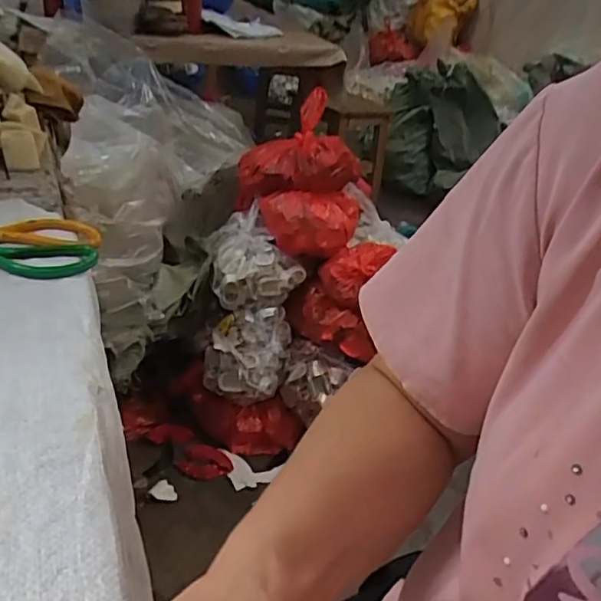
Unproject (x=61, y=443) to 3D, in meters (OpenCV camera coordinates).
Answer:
(-0.151, 0.090, 0.379)

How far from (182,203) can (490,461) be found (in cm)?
120.3

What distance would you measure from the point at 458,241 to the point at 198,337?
1.147 meters

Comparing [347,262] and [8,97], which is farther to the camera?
[347,262]

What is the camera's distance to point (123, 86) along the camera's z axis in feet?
4.686

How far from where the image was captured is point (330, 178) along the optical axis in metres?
1.409

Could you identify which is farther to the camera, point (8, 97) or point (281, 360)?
point (281, 360)

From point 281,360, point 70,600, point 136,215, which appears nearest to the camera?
point 70,600

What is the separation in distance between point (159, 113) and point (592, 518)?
4.350ft

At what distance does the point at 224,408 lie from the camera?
134.8cm

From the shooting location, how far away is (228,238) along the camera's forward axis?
139.2 cm

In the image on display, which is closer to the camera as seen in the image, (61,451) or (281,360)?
(61,451)

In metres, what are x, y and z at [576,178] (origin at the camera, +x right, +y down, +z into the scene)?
(0.110, -0.049, 0.240)

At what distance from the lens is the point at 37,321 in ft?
1.570

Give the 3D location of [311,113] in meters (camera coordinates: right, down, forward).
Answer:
(0.027, -0.450, 1.439)

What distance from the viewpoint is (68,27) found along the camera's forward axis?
4.769 feet

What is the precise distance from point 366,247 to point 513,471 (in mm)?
1160

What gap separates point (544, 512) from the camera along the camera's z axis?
0.738ft

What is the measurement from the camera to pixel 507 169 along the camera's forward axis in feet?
0.903

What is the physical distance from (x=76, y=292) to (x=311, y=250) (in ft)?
2.709

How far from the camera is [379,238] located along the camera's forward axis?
57.70 inches

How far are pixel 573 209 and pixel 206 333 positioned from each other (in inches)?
47.47

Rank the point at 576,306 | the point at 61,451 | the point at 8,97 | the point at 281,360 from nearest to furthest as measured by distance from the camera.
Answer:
the point at 576,306 < the point at 61,451 < the point at 8,97 < the point at 281,360
